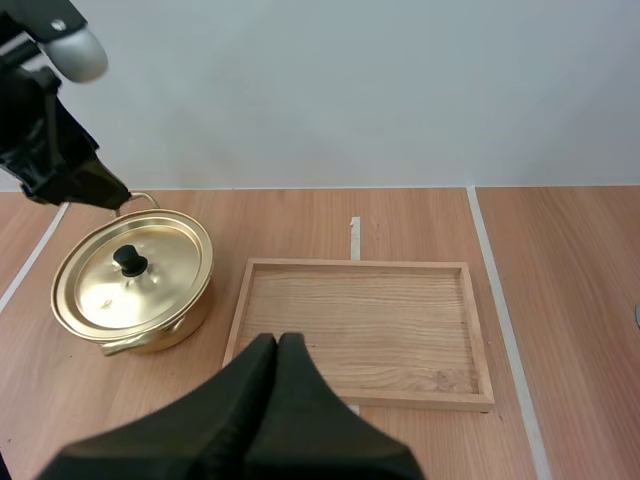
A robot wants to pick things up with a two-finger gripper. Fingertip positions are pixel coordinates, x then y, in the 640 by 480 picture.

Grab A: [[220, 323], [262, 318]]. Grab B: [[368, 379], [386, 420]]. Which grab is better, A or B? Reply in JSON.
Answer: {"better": "B", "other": "blocked"}

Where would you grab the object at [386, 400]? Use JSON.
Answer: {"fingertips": [[358, 285], [361, 255]]}

